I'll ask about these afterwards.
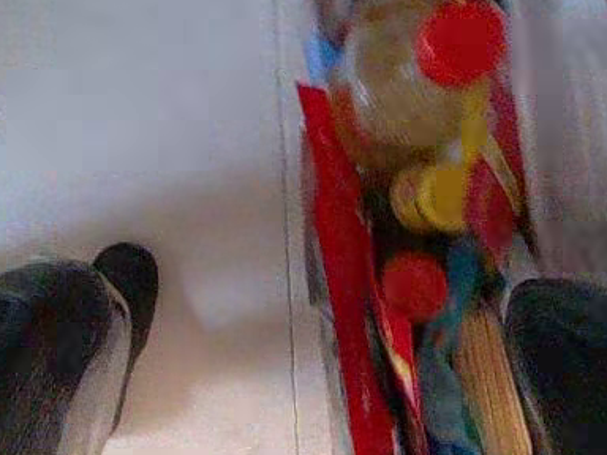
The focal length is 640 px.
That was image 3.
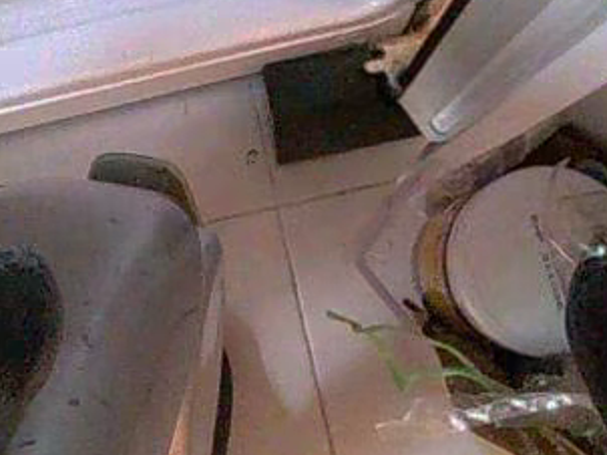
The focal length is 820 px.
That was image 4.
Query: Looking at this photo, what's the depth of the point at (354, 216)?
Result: 0.577 m
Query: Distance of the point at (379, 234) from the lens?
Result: 0.577 m
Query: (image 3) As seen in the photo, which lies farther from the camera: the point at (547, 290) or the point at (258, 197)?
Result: the point at (258, 197)
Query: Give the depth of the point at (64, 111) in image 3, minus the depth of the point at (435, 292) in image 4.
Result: 0.166 m
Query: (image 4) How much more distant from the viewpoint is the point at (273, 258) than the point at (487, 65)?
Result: 0.236 m
